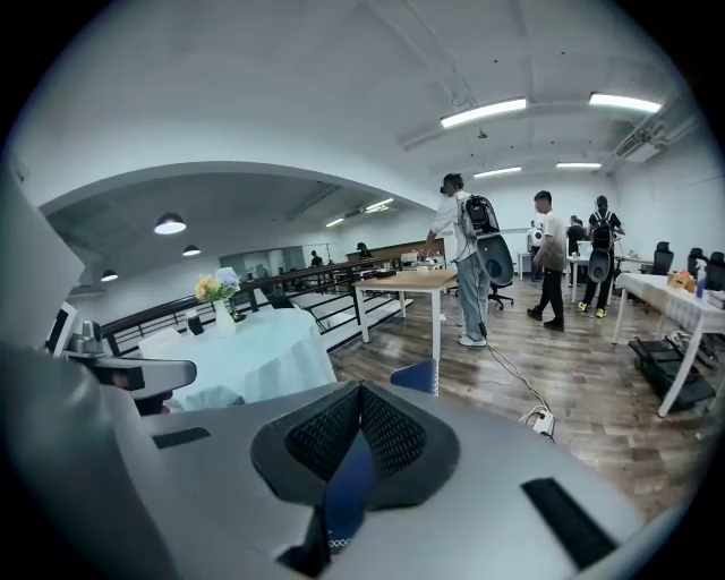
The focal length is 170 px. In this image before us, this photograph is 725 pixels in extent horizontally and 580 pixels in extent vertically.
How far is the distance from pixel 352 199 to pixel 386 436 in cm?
635.0

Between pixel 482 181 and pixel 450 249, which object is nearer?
pixel 482 181

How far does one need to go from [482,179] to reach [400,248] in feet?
11.469

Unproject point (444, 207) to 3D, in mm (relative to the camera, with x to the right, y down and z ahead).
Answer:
(794, -835, 1466)

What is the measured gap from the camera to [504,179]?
3.530 meters

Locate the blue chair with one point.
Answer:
[419, 377]

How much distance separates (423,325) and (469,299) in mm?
879

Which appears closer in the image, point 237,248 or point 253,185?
point 253,185

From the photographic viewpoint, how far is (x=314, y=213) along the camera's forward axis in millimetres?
6139

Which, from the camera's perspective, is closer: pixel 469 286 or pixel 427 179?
pixel 469 286

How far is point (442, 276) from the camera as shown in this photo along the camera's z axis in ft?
5.186

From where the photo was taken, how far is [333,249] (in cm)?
619.7

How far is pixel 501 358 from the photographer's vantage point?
1267 millimetres

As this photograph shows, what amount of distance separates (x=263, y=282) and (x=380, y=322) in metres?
1.710

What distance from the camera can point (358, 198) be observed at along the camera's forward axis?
5.430 meters

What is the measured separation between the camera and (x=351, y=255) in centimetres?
618.8

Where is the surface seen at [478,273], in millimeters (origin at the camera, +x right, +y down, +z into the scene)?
(1087, -191, 1424)

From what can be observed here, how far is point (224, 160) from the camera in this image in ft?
3.439
